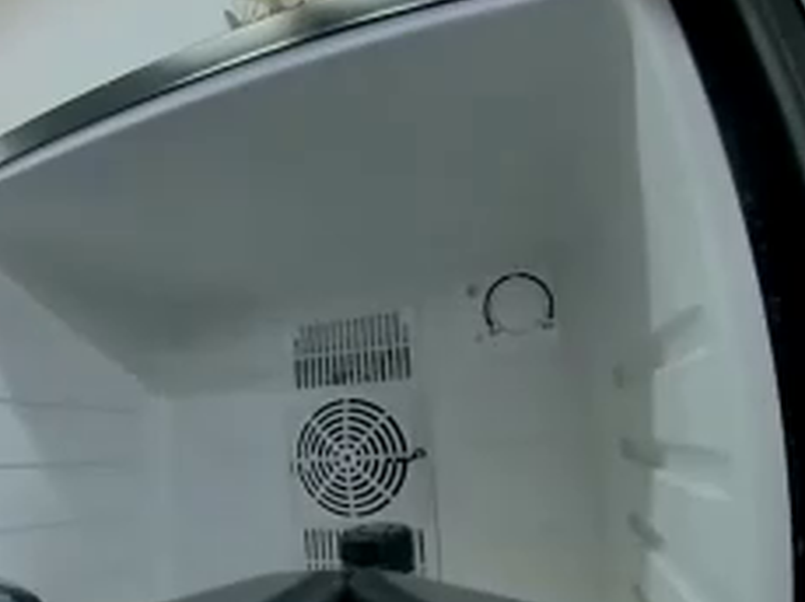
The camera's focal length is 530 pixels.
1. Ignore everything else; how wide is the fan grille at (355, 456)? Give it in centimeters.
It measures about 8.2 centimeters.
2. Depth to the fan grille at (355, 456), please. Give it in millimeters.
Estimated at 362 millimeters.
